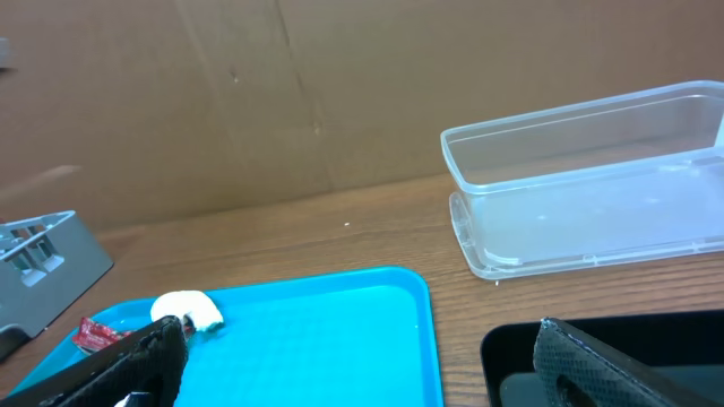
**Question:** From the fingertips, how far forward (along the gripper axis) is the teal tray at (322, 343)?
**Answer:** Only counting the approach direction, the teal tray at (322, 343) is forward of the fingertip plane by 18.4 centimeters.

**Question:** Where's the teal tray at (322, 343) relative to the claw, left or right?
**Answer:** To bring the tool in line with the teal tray at (322, 343), nudge it left.

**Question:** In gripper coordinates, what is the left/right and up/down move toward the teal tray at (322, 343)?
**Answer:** To line the gripper up with the teal tray at (322, 343) in its own frame, it should move 3.5 centimeters left and 19.0 centimeters down.

